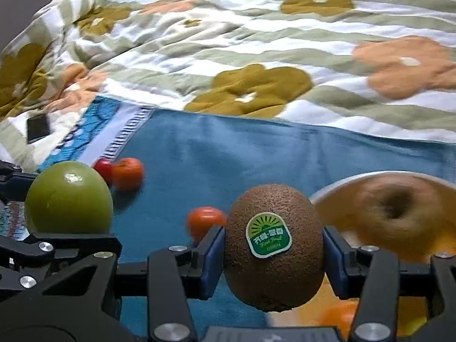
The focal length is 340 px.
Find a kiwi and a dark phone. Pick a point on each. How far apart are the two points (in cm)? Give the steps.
Kiwi: at (273, 244), depth: about 12.4 cm
Dark phone: at (37, 129), depth: about 85.0 cm
Gap across the image: about 70.6 cm
Depth gap = 85.0 - 12.4 = 72.6 cm
Straight-line distance = sqrt(gap across the image^2 + depth gap^2) = sqrt(70.6^2 + 72.6^2) = 101.3 cm
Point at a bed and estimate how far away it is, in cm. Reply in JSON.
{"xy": [358, 53], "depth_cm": 83.6}
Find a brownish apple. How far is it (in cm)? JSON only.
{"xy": [396, 212], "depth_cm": 23.6}
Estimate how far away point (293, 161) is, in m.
0.370
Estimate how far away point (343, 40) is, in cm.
89.6
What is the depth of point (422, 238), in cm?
22.2
